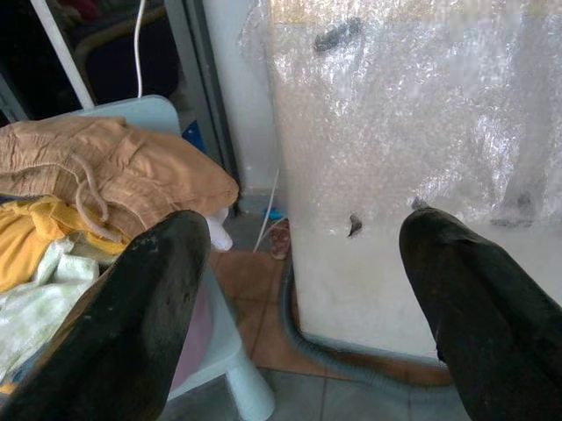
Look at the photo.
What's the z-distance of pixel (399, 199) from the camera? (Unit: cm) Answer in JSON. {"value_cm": 45.8}
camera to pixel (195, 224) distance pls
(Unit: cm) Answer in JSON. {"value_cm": 9.5}
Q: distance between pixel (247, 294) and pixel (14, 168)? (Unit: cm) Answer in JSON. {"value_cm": 73.6}
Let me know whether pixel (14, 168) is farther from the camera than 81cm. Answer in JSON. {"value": false}
